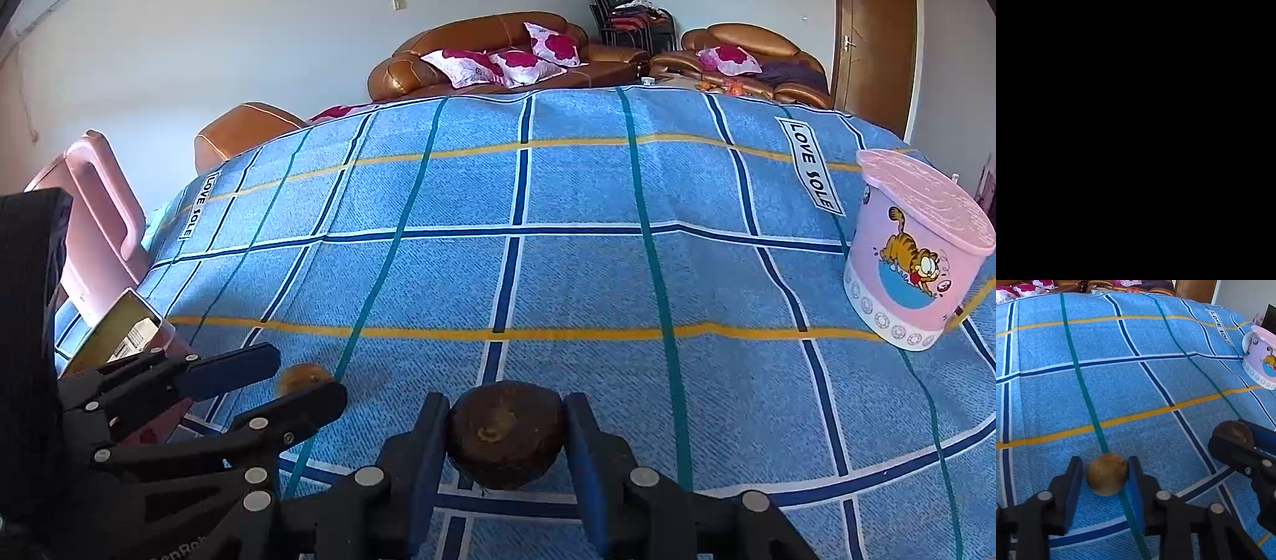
Tell me: the blue checked cloth at (1051,392) or the small tan round fruit at (1106,478), which is nearer the camera?
The small tan round fruit.
depth of the dark fruit at (1235,432)
12.2 centimetres.
From the camera's point of view, which is nearer: the spot at pixel (1035,426) or the spot at pixel (1108,368)?
The spot at pixel (1035,426).
What's the range from the camera to the spot at pixel (1027,313)?
18.2 centimetres.
Find which of the spot at pixel (1127,335) and the spot at pixel (1146,430) lies farther from the camera.
The spot at pixel (1127,335).
Distance between the small tan round fruit at (1106,478) and the spot at pixel (1127,335) please
19.4 centimetres.
